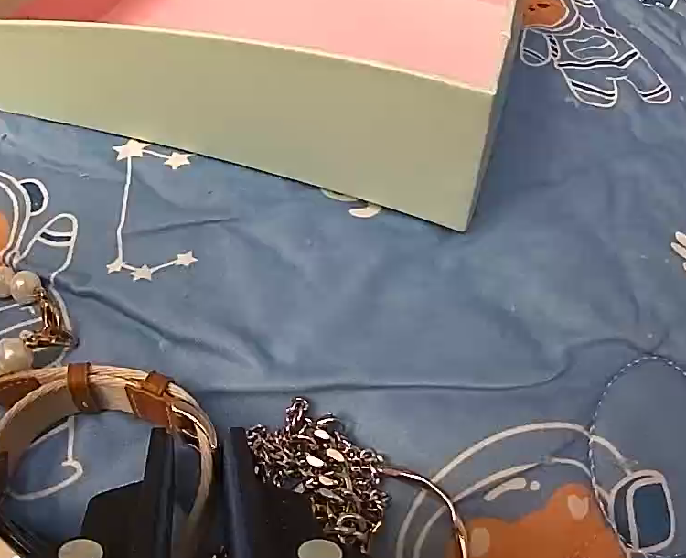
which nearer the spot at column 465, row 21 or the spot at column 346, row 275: the spot at column 346, row 275
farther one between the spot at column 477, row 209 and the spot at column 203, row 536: the spot at column 477, row 209
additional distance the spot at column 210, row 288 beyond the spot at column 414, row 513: 2.9 cm
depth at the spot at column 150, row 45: 14.7 cm
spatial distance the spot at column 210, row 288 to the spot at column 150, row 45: 7.4 cm
